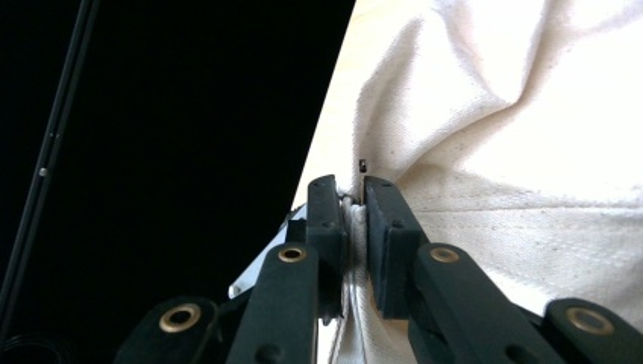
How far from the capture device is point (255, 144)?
1.105 metres

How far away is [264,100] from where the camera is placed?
3.541 ft

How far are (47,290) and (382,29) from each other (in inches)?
45.47

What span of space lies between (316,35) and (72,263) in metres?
1.034

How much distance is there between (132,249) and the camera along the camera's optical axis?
1035 millimetres

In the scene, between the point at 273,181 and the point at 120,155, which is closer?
the point at 120,155

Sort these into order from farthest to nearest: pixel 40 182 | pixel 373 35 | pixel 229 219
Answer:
pixel 229 219 > pixel 40 182 > pixel 373 35

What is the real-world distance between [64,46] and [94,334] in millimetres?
875

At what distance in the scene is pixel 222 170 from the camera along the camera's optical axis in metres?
1.082

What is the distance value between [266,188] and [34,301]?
0.751 meters

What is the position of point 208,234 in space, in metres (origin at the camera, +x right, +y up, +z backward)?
(-0.383, -0.180, -1.124)

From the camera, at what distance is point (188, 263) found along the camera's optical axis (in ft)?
3.690

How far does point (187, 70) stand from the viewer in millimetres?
970

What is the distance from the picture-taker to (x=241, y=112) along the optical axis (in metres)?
1.060

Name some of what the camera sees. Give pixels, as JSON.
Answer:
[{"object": "cloth", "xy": [531, 152]}]

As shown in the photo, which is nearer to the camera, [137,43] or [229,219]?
[137,43]

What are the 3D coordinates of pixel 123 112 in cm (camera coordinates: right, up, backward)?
(-56.2, 19.6, -93.4)

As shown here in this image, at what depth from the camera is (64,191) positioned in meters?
0.923
